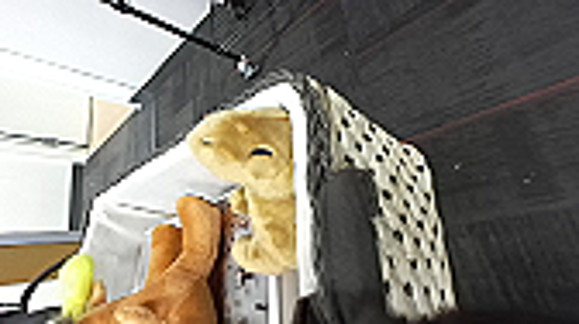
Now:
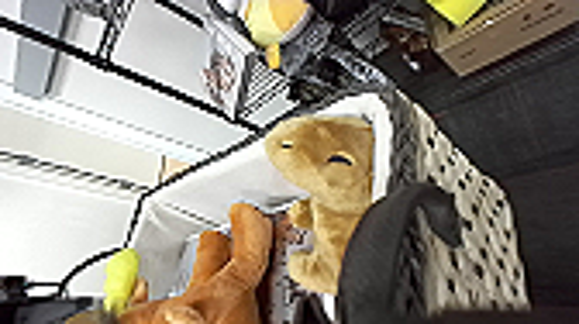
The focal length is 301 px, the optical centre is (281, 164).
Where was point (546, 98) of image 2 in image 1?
[461, 61]
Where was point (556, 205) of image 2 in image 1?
[472, 163]
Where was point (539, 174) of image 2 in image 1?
[457, 135]
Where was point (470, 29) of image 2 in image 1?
out of view
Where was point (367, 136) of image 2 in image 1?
moved
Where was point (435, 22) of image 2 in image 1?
out of view
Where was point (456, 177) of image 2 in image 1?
moved
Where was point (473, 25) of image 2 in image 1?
out of view
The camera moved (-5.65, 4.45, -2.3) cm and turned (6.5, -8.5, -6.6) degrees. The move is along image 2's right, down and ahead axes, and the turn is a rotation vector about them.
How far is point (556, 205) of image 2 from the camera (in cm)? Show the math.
In image 1: (472, 163)
Lens distortion: small
Corrected for the turn = (472, 163) rotated by (-6.5, 8.5, 6.6) degrees = (541, 227)
Parallax in y = 227 - 205 = 22 px
Pixels from centre = 227 - 164 = 63 px
Depth = (focal length × move down - pixels from centre × move ahead) / parallax = (301 × 4.45 - 63 × (-2.3)) / 22 = (1339.45 - (-144.9)) / 22 = 1484.35 / 22 = 67.5 cm
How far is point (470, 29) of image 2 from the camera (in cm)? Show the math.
In image 1: out of view, so can't triangulate
Depth ≈ 76.3 cm
